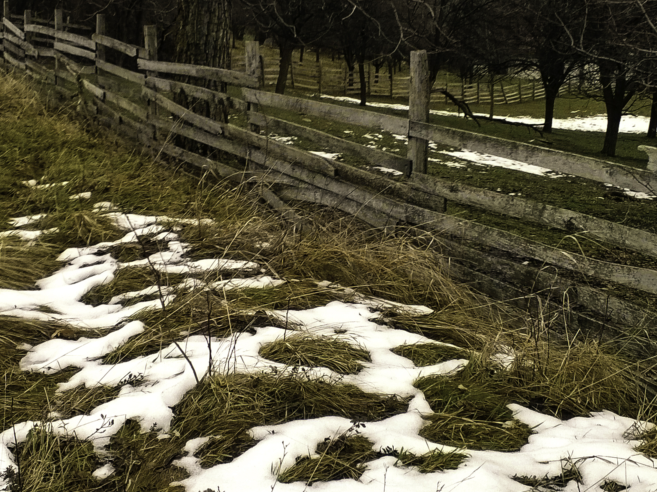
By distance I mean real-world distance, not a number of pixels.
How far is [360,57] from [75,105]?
1967cm

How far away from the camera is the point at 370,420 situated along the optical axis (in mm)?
3122

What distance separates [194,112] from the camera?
8.29 meters

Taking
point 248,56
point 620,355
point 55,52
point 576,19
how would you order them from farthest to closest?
point 576,19
point 55,52
point 248,56
point 620,355

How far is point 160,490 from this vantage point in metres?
2.65

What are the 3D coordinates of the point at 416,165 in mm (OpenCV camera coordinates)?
(654, -595, 5450)

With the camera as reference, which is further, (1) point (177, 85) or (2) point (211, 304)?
(1) point (177, 85)

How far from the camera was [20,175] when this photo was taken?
25.4 ft

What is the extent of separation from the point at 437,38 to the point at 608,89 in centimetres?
552

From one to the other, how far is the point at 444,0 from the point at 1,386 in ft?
69.3

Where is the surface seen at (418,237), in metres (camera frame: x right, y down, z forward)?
(0.62, -0.06, 5.05)

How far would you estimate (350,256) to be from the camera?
484 cm

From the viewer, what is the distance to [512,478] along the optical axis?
2.66 metres

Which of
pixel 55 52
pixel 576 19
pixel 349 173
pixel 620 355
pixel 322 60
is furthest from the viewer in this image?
pixel 322 60

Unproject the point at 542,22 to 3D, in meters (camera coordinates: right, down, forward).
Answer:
(6.11, -6.39, 20.57)

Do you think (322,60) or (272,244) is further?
(322,60)

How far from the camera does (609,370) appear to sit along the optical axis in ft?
11.5

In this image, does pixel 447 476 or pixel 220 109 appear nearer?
pixel 447 476

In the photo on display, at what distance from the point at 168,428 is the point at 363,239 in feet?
8.58

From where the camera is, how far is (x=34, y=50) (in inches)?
565

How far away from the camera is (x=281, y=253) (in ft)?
16.3

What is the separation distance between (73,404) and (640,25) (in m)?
8.39

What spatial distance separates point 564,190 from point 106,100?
7735 millimetres
